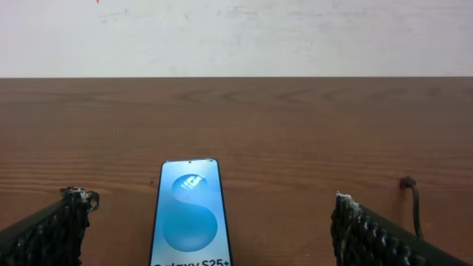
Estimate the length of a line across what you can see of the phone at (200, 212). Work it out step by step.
True span ≈ 7.4 cm
Endpoints: (156, 212), (224, 212)
Span in pixels = 224 − 156 = 68 px
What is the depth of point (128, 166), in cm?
35.8
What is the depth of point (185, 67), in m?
0.607
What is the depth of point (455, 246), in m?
0.262
